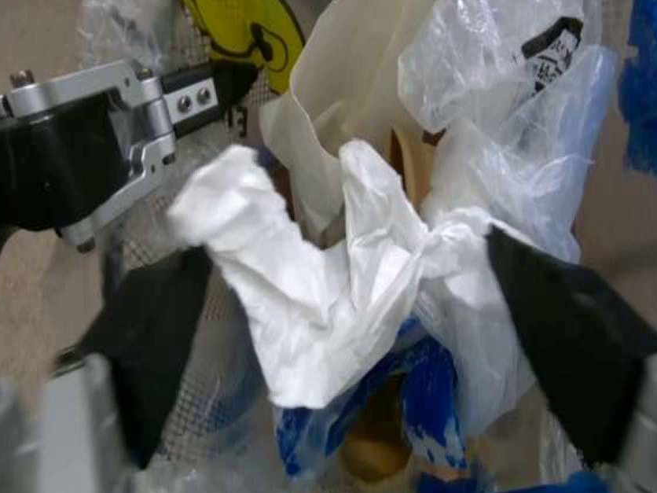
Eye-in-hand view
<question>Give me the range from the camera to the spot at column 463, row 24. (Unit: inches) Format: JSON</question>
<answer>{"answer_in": 6.4}</answer>
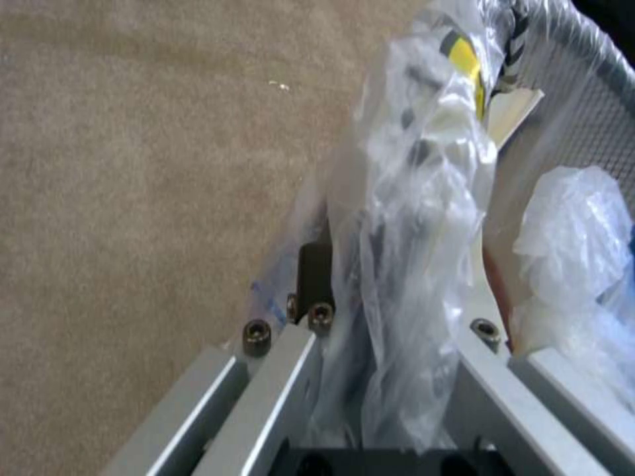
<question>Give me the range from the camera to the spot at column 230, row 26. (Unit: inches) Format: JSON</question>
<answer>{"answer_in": 24.1}</answer>
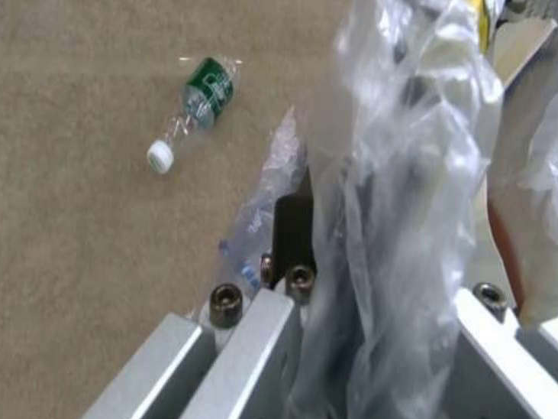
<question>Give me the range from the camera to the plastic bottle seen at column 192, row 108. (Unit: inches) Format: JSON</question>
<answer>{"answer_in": 21.2}</answer>
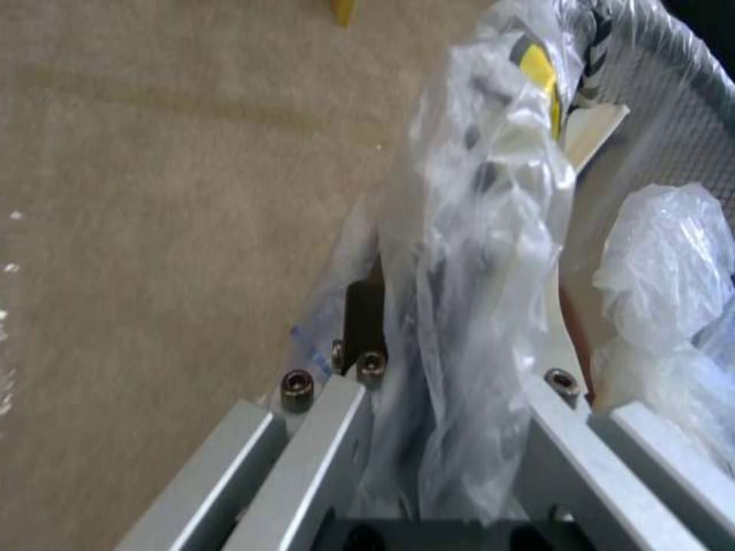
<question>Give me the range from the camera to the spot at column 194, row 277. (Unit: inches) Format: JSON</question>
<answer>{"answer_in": 18.8}</answer>
